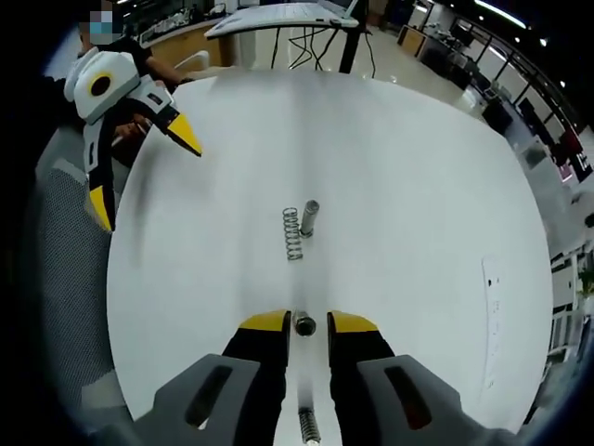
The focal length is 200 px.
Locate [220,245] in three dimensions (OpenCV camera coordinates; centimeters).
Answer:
(-9.0, 2.0, 19.7)

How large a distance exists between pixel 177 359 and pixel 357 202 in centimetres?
28.2

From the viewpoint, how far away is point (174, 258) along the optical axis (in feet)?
0.61

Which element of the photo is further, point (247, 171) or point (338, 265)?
point (247, 171)

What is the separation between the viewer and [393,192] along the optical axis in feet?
0.79

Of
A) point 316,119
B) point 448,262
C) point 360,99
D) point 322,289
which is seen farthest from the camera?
point 360,99

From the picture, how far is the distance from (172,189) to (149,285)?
0.417 feet

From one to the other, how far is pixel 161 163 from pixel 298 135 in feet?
0.69

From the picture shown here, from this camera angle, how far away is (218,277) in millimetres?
185

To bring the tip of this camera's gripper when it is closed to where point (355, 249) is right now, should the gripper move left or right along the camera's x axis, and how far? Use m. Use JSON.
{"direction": "right", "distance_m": 0.051}

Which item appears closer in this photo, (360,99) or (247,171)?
(247,171)

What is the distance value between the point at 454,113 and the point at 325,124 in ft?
1.49

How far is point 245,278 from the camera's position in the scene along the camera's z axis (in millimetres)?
188

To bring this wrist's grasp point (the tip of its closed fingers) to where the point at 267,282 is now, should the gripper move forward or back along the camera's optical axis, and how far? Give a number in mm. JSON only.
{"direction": "forward", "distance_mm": 64}

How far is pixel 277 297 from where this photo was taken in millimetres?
185

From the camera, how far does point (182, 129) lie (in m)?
0.15

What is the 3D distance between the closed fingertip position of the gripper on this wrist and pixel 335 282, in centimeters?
7.6

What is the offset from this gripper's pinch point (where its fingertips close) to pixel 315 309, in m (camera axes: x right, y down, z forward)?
(0.007, 0.020, 0.058)

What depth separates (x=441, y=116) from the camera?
0.35 metres

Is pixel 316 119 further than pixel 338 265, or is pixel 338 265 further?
pixel 316 119

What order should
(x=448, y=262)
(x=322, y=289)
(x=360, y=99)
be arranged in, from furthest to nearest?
(x=360, y=99), (x=448, y=262), (x=322, y=289)

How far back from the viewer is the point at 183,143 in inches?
6.19

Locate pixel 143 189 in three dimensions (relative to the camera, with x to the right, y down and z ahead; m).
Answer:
(-0.234, -0.056, 0.211)

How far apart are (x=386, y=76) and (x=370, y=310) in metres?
3.04

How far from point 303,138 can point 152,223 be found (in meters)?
0.23

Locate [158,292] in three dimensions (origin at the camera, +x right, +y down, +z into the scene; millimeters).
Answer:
(-166, 74, 170)

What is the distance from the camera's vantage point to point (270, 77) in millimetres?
321
